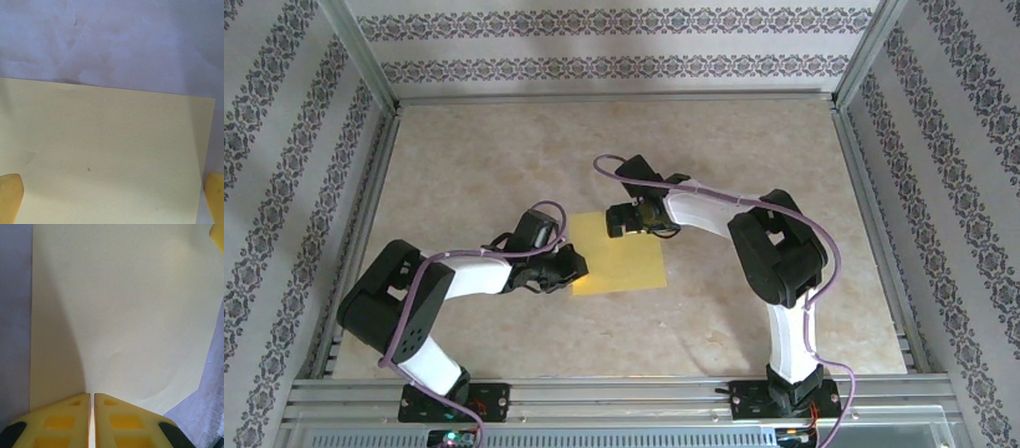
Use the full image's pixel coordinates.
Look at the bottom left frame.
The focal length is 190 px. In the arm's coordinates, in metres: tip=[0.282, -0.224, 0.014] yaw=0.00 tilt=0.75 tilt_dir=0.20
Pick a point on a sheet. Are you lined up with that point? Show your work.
Sheet: at (132, 311)
Spot straight below the gripper: (89, 401)
Error right in the picture ≈ 0.027 m
Error up in the picture ≈ 0.041 m
Picture right, in the arm's axes = (cos(yaw), sin(yaw)) = (cos(0.00), sin(0.00)) = (1.000, 0.000)
Picture up, in the arm's axes = (-sin(yaw), cos(yaw)) = (0.000, 1.000)
Move = error right × picture right + error up × picture up = 0.027 × (1.000, 0.000) + 0.041 × (0.000, 1.000) = (0.027, 0.041) m
Goal = tip + move = (0.282, -0.224) + (0.027, 0.041) = (0.309, -0.183) m
Distance to move = √(0.027² + 0.041²) = 0.049 m
Lined up (within 0.02 m)? 0.049 ≥ 0.02, so no
